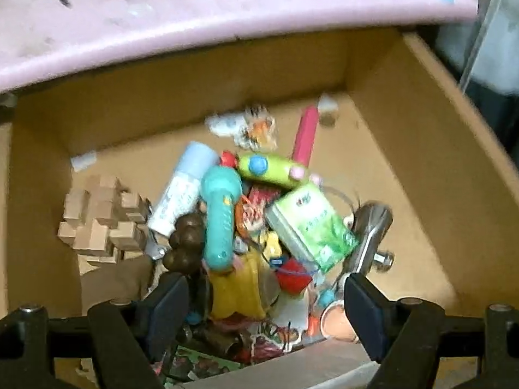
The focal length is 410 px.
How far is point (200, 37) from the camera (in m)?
0.27
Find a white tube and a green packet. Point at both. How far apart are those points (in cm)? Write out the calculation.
White tube: pixel (183, 191), depth ≈ 35.8 cm
Green packet: pixel (314, 227), depth ≈ 34.2 cm
Offset across the image ≈ 11.8 cm
Depth offset = 35.8 - 34.2 = 1.6 cm
Straight-line distance = √(offset across the image² + depth offset²) = √(11.8² + 1.6²) = 11.9 cm
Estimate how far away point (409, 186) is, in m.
0.40
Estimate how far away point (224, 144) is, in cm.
44.3
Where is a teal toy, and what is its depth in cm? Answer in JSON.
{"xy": [221, 217], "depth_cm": 31.2}
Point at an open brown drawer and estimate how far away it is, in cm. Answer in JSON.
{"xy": [460, 169], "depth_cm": 30.4}
